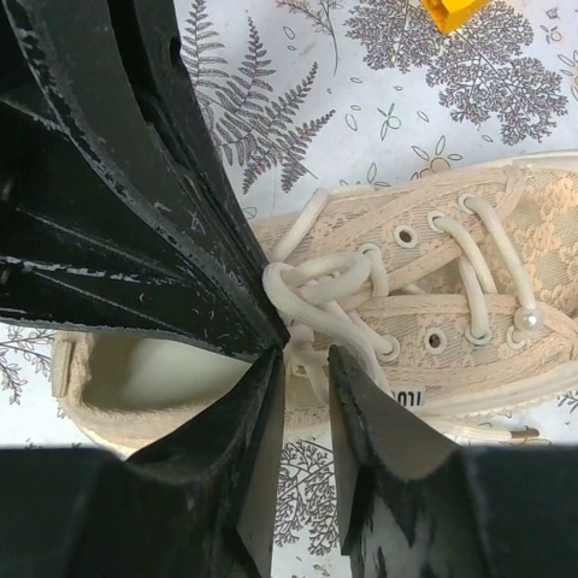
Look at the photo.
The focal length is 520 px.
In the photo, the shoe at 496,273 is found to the right of the gripper.
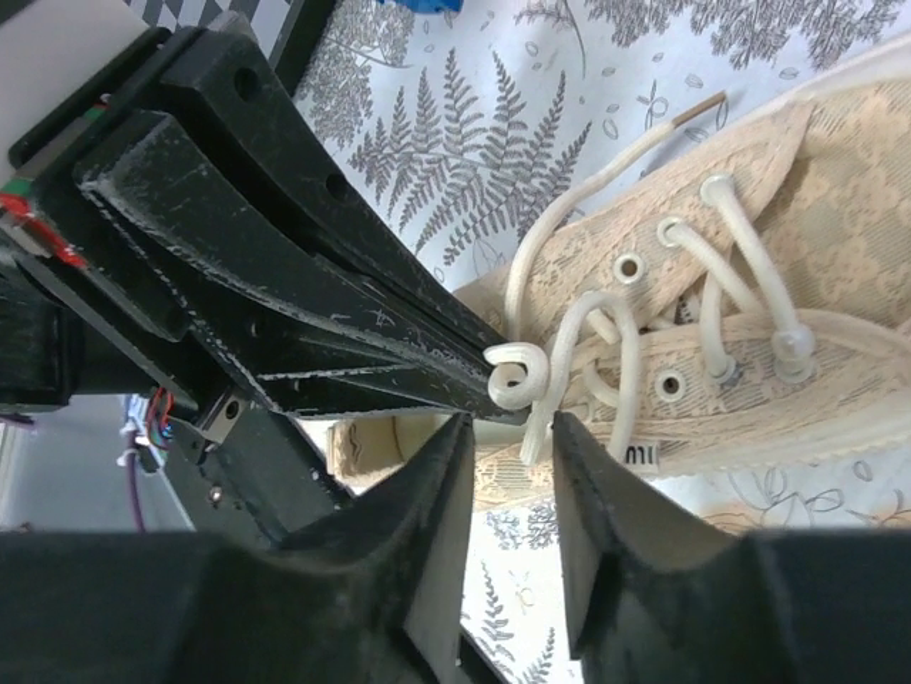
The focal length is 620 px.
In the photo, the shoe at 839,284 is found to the right of the gripper.
